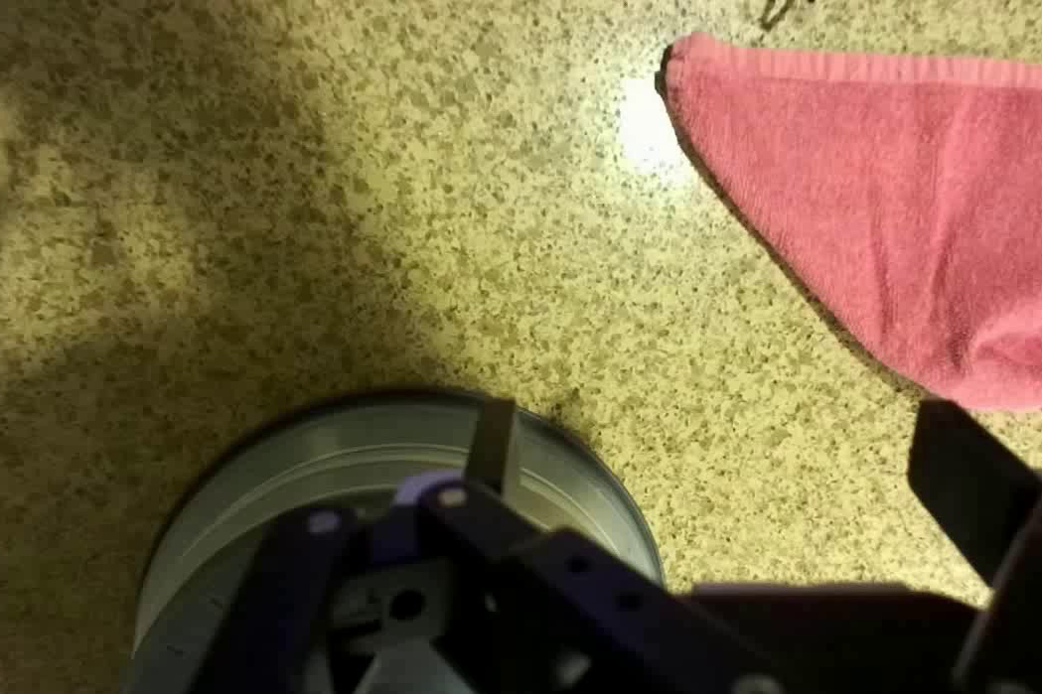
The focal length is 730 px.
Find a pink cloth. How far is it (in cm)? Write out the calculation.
Position in the image: (940, 177)
Edge pixels: (918, 383), (942, 58)
Size in pixels = √((942 - 918)² + (383 - 58)²) = 326 px
Physical size ≈ 15.6 cm
Depth = focal length · physical size / size in pixels = 730 · 15.6 / 326 = 34.9 cm
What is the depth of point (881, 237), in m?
0.352
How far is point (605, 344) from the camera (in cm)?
35.7
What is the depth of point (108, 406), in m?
0.332
